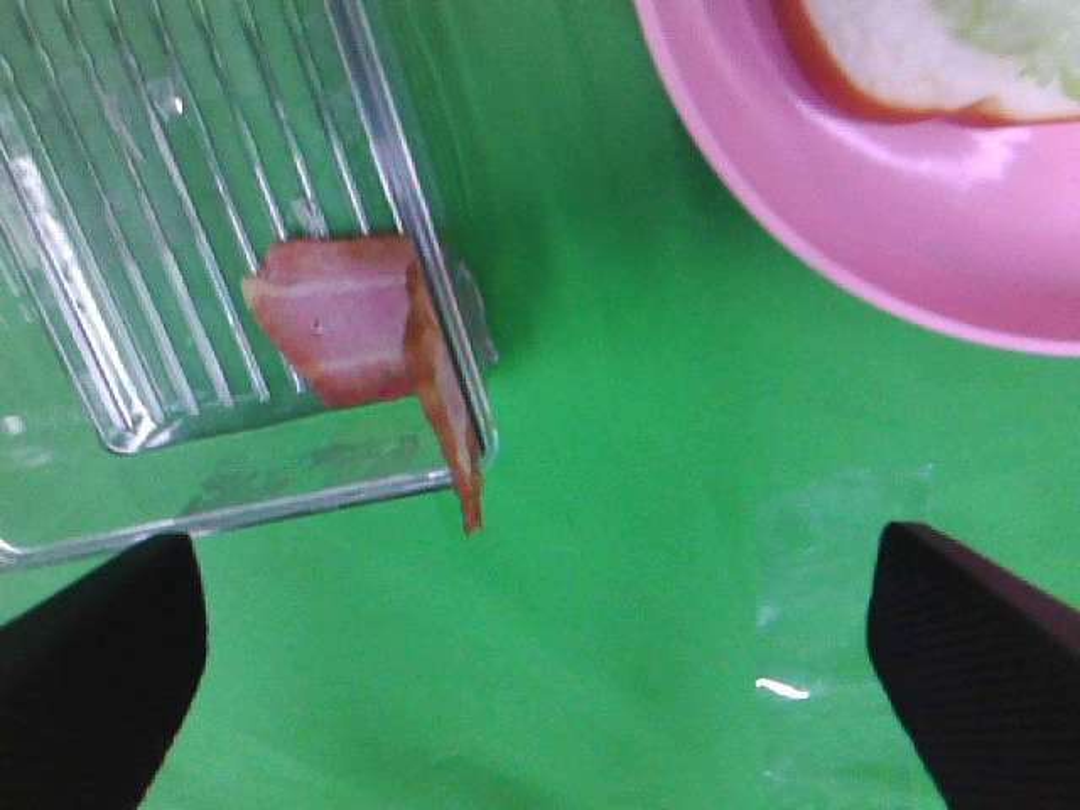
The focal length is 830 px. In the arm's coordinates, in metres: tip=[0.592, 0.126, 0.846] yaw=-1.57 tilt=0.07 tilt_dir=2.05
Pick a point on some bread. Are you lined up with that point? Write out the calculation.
Bread: pixel (890, 59)
Spot straight below the gripper: (556, 323)
Gap right in the image ≈ 0.068 m
Gap up in the image ≈ 0.070 m
Image right, in the arm's axes = (cos(yaw), sin(yaw)) = (cos(-1.57), sin(-1.57)) = (0.001, -1.000)
Image up, in the arm's axes = (-sin(yaw), cos(yaw)) = (1.000, 0.001)
Move = gap right × image right + gap up × image up = 0.068 × (0.001, -1.000) + 0.070 × (1.000, 0.001) = (0.070, -0.068) m
Target = tip + move = (0.592, 0.126) + (0.070, -0.068) = (0.662, 0.058) m
Distance to move = √(0.070² + (-0.068)²) = 0.098 m
Lined up (within 0.02 m)? 0.098 ≥ 0.02, so no
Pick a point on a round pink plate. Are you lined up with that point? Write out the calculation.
Round pink plate: pixel (947, 220)
Spot straight below the gripper: (556, 323)
Gap right in the image ≈ 0.092 m
Gap up in the image ≈ 0.034 m
Image right, in the arm's axes = (cos(yaw), sin(yaw)) = (cos(-1.57), sin(-1.57)) = (0.001, -1.000)
Image up, in the arm's axes = (-sin(yaw), cos(yaw)) = (1.000, 0.001)
Move = gap right × image right + gap up × image up = 0.092 × (0.001, -1.000) + 0.034 × (1.000, 0.001) = (0.034, -0.092) m
Target = tip + move = (0.592, 0.126) + (0.034, -0.092) = (0.626, 0.034) m
Distance to move = √(0.034² + (-0.092)²) = 0.098 m
Lined up (within 0.02 m)? 0.098 ≥ 0.02, so no
